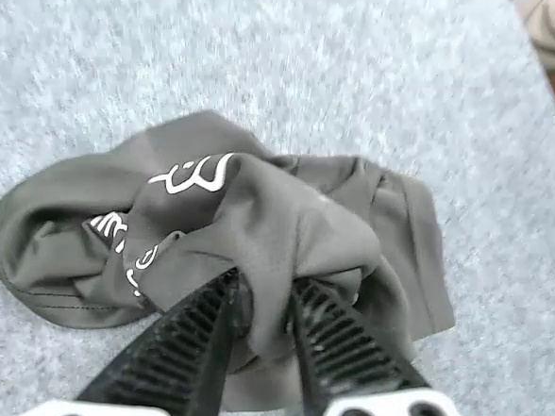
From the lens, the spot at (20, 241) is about 198 millimeters away.
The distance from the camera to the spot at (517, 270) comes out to 283 millimeters.
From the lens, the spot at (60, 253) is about 197 millimeters away.
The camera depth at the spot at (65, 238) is 199 millimeters.
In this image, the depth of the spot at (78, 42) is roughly 242 millimeters.
